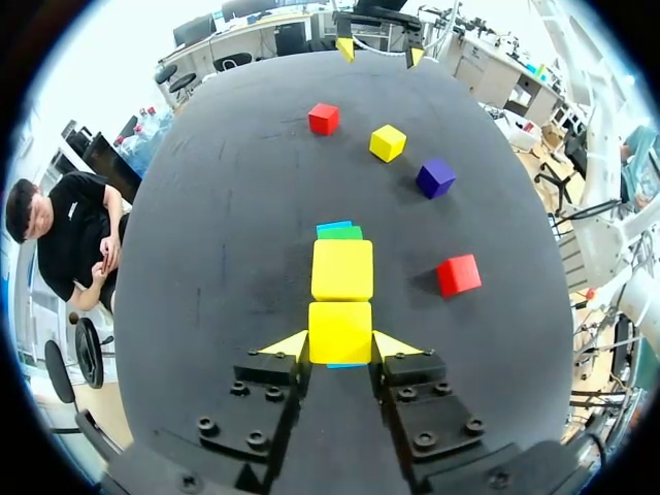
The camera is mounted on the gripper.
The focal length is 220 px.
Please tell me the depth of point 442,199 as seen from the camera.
23.1 centimetres.
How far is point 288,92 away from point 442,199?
33.3 centimetres.
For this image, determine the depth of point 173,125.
31.2 centimetres.
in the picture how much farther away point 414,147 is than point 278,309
7.0 centimetres.
